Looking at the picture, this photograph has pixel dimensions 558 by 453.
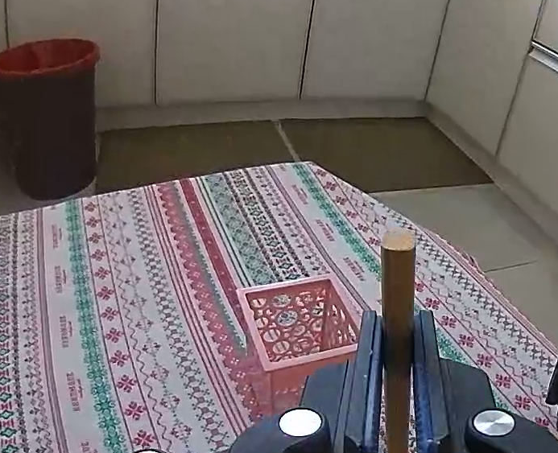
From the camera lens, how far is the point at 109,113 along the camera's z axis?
4.151 feet

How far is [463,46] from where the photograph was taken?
1236 millimetres

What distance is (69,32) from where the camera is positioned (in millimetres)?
1096

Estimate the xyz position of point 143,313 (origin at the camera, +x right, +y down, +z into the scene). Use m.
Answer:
(-0.134, 0.083, 0.468)

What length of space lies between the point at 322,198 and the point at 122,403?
1.207 ft

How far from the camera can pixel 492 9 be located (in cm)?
108.6

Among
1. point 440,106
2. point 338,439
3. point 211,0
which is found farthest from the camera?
point 440,106

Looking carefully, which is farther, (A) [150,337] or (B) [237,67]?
(B) [237,67]

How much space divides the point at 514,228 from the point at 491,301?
0.660 metres

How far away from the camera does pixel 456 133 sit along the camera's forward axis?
1.368m

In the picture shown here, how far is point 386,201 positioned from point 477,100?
0.397 meters

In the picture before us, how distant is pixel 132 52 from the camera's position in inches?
46.34

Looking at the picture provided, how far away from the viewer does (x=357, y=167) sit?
1.248 metres

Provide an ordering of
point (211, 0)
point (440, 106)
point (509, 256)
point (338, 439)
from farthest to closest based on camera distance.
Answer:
point (440, 106)
point (211, 0)
point (509, 256)
point (338, 439)

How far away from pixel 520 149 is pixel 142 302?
0.956m

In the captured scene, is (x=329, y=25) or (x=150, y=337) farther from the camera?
(x=329, y=25)

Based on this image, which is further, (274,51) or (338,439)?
(274,51)

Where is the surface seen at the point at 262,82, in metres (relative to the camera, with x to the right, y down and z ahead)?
(-0.054, -0.389, 1.320)

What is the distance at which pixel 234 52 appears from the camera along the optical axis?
4.093 feet

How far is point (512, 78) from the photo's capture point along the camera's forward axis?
3.476 feet

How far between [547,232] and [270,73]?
83.1 centimetres

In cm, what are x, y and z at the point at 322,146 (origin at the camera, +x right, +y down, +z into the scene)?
(11.5, -21.5, 132.9)

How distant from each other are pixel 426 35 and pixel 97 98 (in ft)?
3.096
